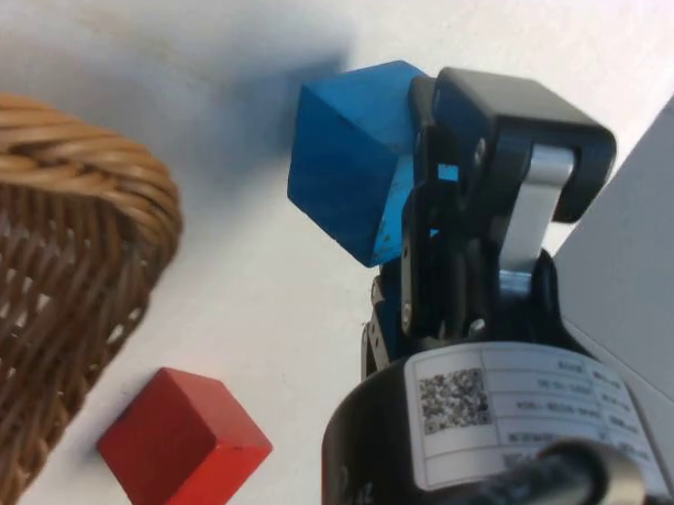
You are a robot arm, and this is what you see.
Q1. Can you tell how far pixel (67, 97) is from the camera? (Unit: mm)
A1. about 198 mm

Q2. Can you tell if pixel (608, 68) is more than 300 mm away from the camera? (yes/no)
A2. yes

Q3. Give me the depth of pixel (324, 392). (Unit: mm)
A3. about 451 mm

Q4. What's the depth of the red cube at pixel (185, 439) in this frame? (Unit: mm)
A4. about 293 mm

Q5. Less than 2000 mm between the lens and pixel (653, 350)? (yes/no)
A5. yes

Q6. What's the distance from my viewpoint to pixel (274, 388)? (Unit: mm)
A6. about 398 mm

Q7. How much distance separates the camera from pixel (4, 63)? (Unit: mm)
A7. about 180 mm

Q8. Looking at this photo, what's the depth of pixel (22, 9)? (Unit: mm)
A8. about 175 mm

